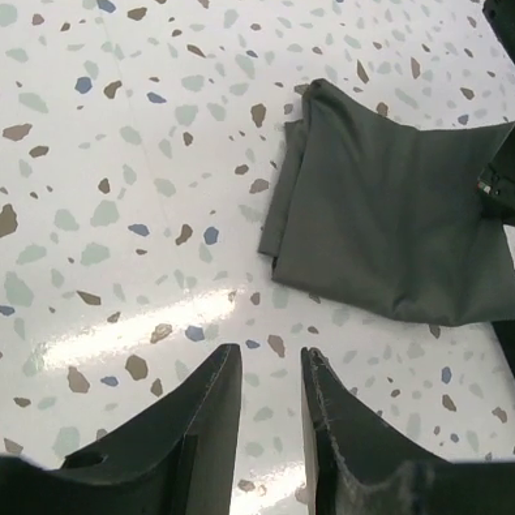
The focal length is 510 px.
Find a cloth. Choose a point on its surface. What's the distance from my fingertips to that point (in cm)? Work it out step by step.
Where the fingertips would meet: pixel (269, 355), depth ≈ 14.8 cm
Cloth: pixel (374, 227), depth ≈ 44.6 cm
Ahead = object depth - fingertip depth = 44.6 - 14.8 = 29.8 cm
Right of the fingertips ≈ 7.6 cm
Down from the fingertips ≈ -6.3 cm
Total distance = sqrt(ahead^2 + right^2 + down^2) = sqrt(29.8^2 + 7.6^2 + (-6.3)^2) = 31.4 cm
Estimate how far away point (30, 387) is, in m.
0.34
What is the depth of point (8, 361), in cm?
33.6
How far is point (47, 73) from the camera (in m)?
0.39
